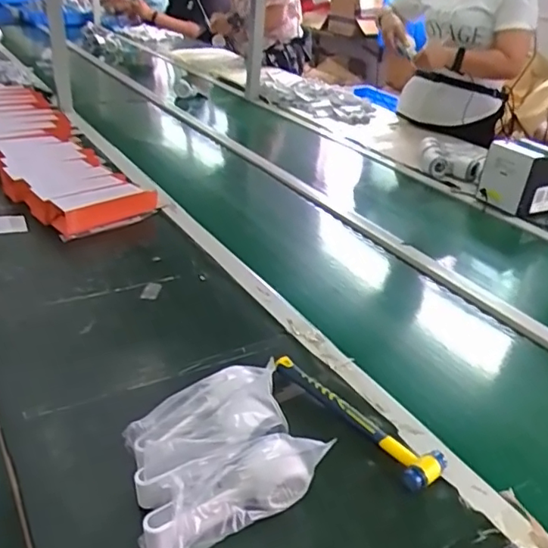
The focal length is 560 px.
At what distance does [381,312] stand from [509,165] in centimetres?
59.4

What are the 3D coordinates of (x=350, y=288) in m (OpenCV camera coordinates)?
(0.220, 0.041, 1.629)

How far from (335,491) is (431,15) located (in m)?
1.772

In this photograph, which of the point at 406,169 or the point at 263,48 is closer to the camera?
the point at 406,169

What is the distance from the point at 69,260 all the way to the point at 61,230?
9.0 cm

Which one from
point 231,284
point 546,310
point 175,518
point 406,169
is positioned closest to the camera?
point 175,518

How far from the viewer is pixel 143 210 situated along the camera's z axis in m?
1.158

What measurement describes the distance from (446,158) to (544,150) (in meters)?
0.307

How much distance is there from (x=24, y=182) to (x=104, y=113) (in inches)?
45.06

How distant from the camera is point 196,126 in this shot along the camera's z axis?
75.39 inches

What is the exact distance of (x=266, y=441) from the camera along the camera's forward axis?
1.870ft

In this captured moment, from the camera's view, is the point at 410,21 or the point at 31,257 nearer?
the point at 31,257

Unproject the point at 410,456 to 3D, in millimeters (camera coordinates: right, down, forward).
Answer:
(151, 202, 622)

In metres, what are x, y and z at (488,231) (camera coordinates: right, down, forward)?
(0.524, -0.103, 1.373)

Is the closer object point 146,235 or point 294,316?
point 294,316

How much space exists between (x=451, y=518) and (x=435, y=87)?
5.223 feet

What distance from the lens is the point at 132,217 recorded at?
1.135 metres

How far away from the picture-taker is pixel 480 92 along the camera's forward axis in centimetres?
183.2

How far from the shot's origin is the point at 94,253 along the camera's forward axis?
3.420ft

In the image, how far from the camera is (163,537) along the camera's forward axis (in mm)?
521

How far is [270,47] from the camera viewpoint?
2.617m

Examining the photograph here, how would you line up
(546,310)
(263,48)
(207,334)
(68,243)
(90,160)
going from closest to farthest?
(207,334), (68,243), (90,160), (546,310), (263,48)

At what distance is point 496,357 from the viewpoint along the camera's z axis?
8.845 feet
